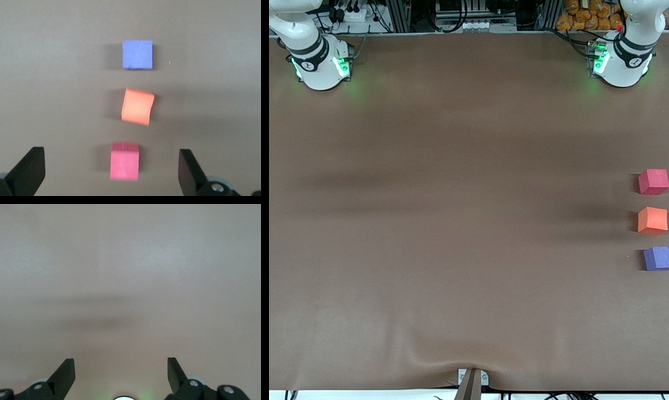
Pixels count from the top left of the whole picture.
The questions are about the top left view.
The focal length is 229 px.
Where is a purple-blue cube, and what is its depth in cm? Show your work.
Position in the image: (137, 53)
Edge pixels: (122, 55), (152, 55)
Apparent span = 152 − 122 = 30 px
True span ≈ 6.3 cm
Depth = focal length × true span / apparent span = 229 × 6.3 / 30 = 48.1 cm
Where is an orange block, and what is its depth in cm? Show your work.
Position in the image: (137, 106)
Edge pixels: (134, 122), (140, 90)
Apparent span = √((140 − 134)² + (122 − 90)²) = 33 px
True span ≈ 7.2 cm
Depth = focal length × true span / apparent span = 229 × 7.2 / 33 = 50.0 cm
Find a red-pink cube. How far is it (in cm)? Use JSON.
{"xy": [124, 161], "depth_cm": 48.6}
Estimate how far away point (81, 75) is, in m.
0.535
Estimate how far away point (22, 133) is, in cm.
53.6
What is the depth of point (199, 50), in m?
0.539
